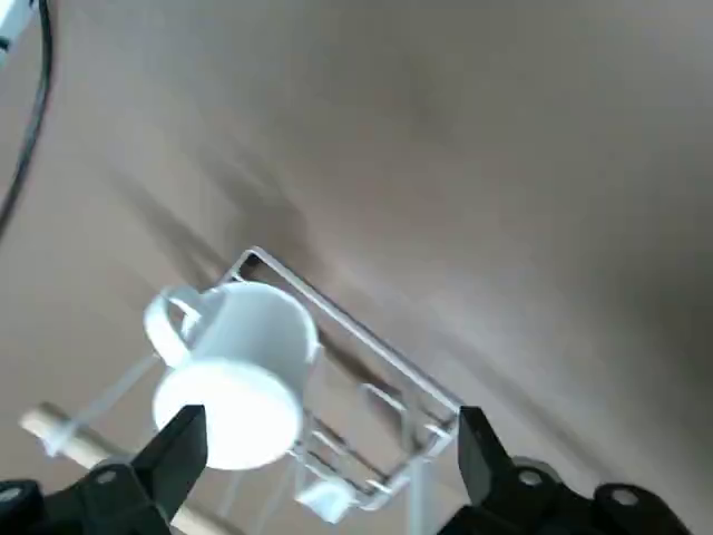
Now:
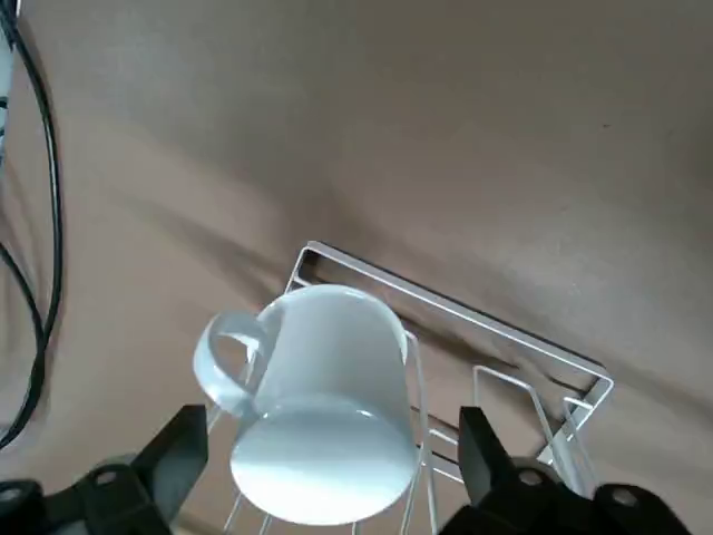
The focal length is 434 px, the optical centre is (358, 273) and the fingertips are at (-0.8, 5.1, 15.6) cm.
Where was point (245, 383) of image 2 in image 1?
[185, 341]
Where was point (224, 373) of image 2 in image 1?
[172, 329]
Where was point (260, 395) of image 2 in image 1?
[194, 352]
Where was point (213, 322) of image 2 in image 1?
[168, 290]
